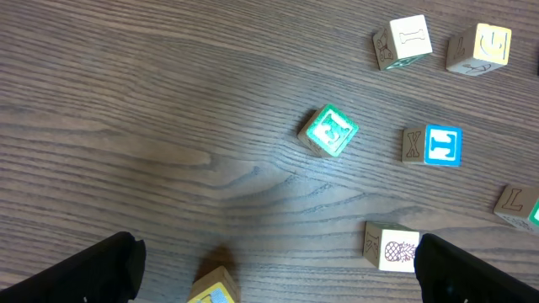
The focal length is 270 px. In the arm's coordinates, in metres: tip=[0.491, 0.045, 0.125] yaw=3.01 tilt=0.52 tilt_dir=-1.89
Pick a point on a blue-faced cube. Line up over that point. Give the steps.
Blue-faced cube: at (431, 141)
Going straight down, the gripper lands at: (251, 202)
Offset right in the picture ≈ 0.136 m
Offset up in the picture ≈ 0.049 m
Picture right, in the arm's axes = (cos(yaw), sin(yaw)) = (cos(3.01), sin(3.01)) = (-0.991, 0.131)
Picture up, in the arm's axes = (-sin(yaw), cos(yaw)) = (-0.131, -0.991)
Move = offset right × picture right + offset up × picture up = 0.136 × (-0.991, 0.131) + 0.049 × (-0.131, -0.991) = (-0.141, -0.031) m
Goal = tip + move = (0.491, 0.045) + (-0.141, -0.031) = (0.350, 0.014) m
Distance to move = √((-0.141)² + (-0.031)²) = 0.144 m
Lined up before the move (within 0.02 m)? 0.144 ≥ 0.02, so no
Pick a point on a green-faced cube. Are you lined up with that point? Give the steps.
Green-faced cube: at (328, 131)
Going straight down, the gripper lands at: (251, 202)
Offset right in the picture ≈ 0.055 m
Offset up in the picture ≈ 0.056 m
Picture right, in the arm's axes = (cos(yaw), sin(yaw)) = (cos(3.01), sin(3.01)) = (-0.991, 0.131)
Picture up, in the arm's axes = (-sin(yaw), cos(yaw)) = (-0.131, -0.991)
Move = offset right × picture right + offset up × picture up = 0.055 × (-0.991, 0.131) + 0.056 × (-0.131, -0.991) = (-0.062, -0.048) m
Goal = tip + move = (0.491, 0.045) + (-0.062, -0.048) = (0.429, -0.003) m
Distance to move = √((-0.062)² + (-0.048)²) = 0.078 m
Lined up (within 0.02 m)? 0.078 ≥ 0.02, so no
